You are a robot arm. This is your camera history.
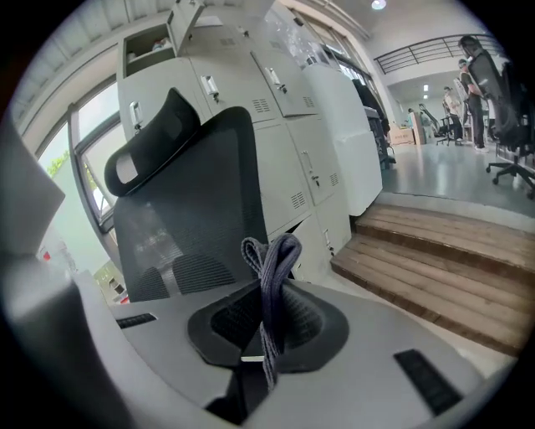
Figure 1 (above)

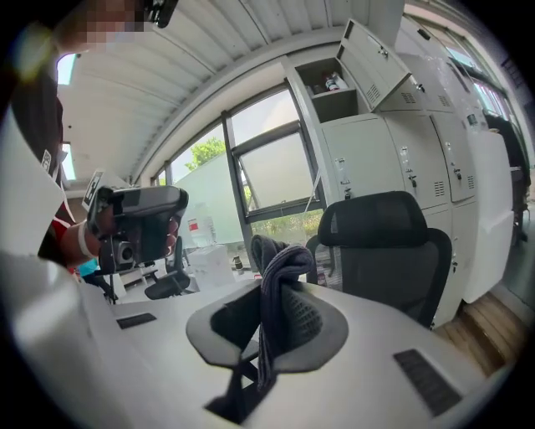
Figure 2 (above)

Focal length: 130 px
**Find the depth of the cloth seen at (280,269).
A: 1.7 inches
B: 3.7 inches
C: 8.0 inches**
B

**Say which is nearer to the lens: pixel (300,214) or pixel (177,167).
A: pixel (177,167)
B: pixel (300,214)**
B

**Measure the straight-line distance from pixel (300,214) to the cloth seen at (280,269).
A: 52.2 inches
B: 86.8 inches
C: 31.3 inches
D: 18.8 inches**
A

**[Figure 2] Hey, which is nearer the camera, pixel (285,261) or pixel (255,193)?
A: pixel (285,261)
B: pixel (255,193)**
A

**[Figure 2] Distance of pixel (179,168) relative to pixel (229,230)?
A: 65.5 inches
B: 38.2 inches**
A

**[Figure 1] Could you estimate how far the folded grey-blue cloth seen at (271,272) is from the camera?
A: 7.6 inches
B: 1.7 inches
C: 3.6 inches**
C

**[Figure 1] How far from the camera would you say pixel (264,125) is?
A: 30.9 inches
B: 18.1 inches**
B

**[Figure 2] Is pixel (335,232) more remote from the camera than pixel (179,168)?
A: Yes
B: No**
B

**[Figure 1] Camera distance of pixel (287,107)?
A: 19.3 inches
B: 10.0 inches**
A

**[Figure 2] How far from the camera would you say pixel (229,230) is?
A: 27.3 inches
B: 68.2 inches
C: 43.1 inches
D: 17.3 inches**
B

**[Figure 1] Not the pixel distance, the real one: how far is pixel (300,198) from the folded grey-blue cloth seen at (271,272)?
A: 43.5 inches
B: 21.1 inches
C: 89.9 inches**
B

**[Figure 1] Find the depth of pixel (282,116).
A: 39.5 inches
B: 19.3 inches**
B

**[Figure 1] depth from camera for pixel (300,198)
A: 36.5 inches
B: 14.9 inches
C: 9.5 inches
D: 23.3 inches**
D

